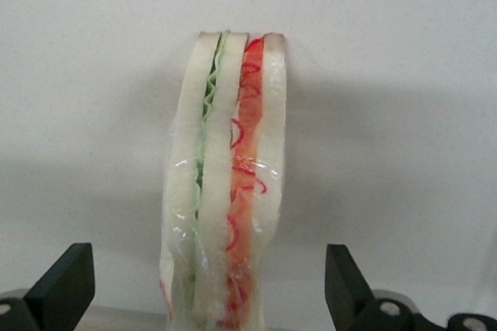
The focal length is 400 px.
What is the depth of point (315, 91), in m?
0.22
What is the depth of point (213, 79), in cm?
16.9
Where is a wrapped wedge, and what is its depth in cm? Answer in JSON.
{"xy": [224, 210], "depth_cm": 14.9}
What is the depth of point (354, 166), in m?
0.23
